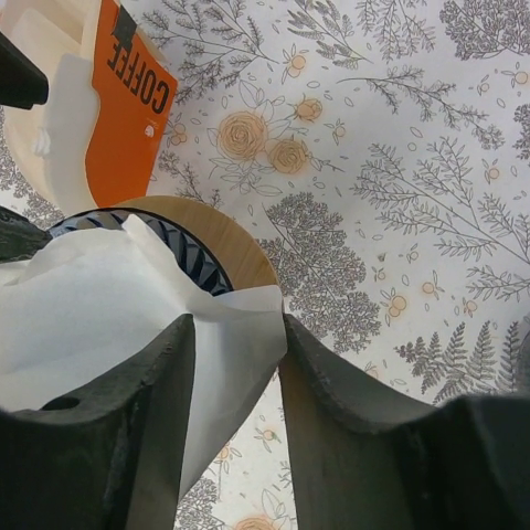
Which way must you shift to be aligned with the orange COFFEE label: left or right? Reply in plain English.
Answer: left
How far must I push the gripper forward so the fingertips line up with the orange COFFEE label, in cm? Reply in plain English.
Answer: The orange COFFEE label: 21.0 cm.
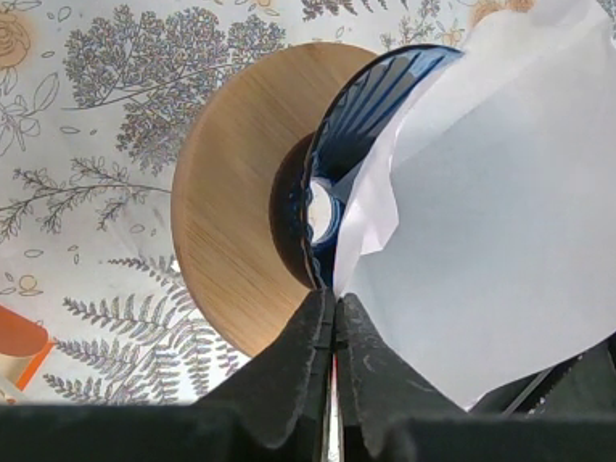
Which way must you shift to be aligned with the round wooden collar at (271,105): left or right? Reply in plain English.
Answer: left
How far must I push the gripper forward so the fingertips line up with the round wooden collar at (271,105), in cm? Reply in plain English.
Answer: The round wooden collar at (271,105): 8.3 cm.
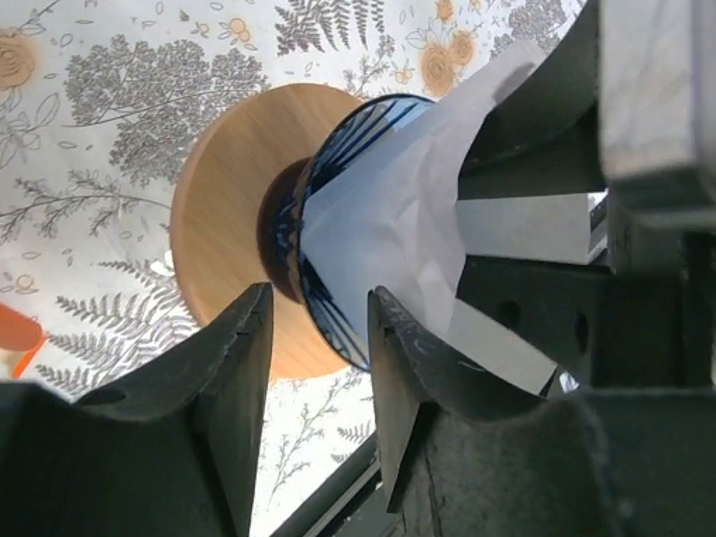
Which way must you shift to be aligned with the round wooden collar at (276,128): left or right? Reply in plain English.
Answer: left
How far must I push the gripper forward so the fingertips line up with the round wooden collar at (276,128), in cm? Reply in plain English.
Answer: The round wooden collar at (276,128): 8.3 cm.
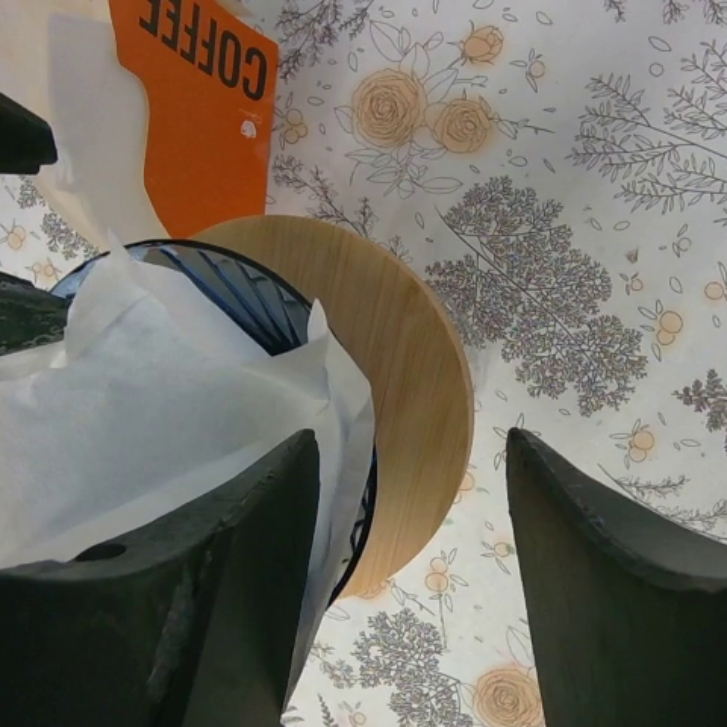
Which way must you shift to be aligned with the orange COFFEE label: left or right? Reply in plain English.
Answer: left
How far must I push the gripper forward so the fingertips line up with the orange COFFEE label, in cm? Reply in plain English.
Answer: The orange COFFEE label: 19.3 cm.
